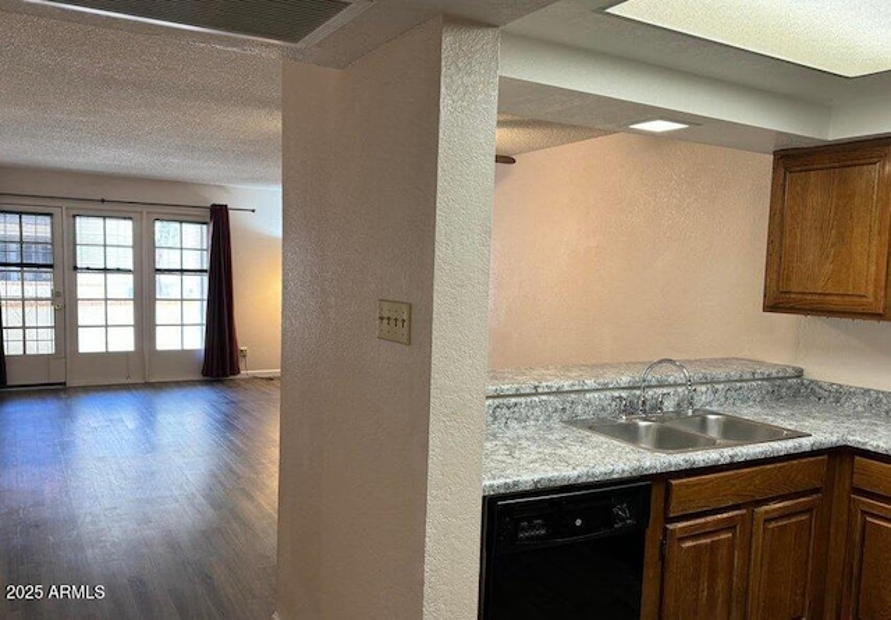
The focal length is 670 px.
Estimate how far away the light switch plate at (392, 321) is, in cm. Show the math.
Endpoints: (395, 300), (395, 343)
Actual size ≈ 10.8 cm
Size in the image = 343 − 300 = 43 px
Distance = focal length × actual size / size in the image = 670 × 10.8 / 43 = 168.3 cm
